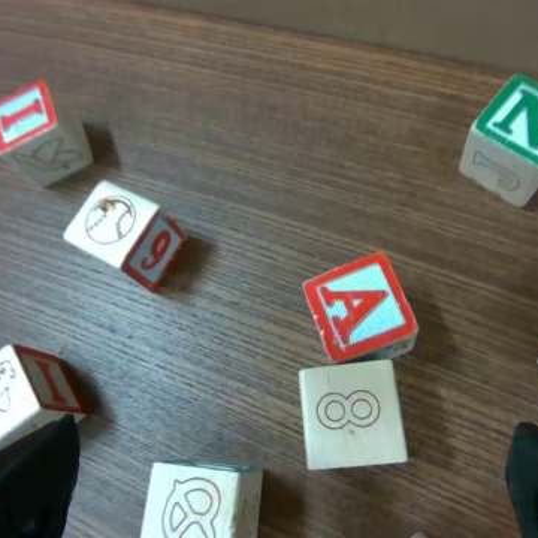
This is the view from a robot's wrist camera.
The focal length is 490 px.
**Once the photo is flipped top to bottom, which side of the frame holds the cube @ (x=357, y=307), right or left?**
Right.

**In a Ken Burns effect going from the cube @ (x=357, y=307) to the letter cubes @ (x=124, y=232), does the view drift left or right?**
Left.

